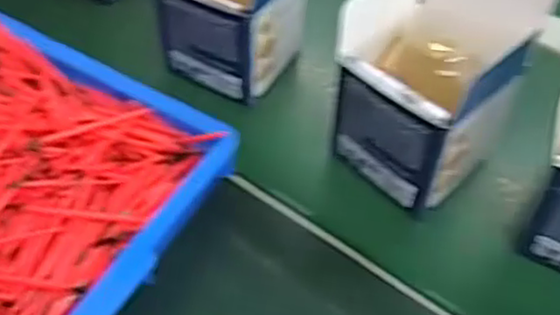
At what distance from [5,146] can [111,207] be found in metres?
0.076

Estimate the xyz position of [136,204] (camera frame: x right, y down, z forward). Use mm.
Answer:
(-89, 28, 431)

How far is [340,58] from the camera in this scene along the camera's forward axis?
0.431 meters

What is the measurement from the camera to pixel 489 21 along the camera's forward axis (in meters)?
0.409

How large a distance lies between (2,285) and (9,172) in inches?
2.64

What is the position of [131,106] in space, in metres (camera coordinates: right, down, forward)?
(-0.101, -0.035, 0.463)

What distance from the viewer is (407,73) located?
45.0cm

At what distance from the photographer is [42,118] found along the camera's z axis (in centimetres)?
45.6

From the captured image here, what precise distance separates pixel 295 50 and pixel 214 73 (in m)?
0.075

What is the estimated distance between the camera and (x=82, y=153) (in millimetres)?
434

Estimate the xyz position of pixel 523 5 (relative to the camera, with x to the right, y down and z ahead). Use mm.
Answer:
(138, -87, 394)

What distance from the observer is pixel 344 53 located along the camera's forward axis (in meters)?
0.429

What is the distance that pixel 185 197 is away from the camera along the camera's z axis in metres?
0.414

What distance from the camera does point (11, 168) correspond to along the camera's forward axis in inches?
16.54

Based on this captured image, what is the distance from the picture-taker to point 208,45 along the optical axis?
500 mm
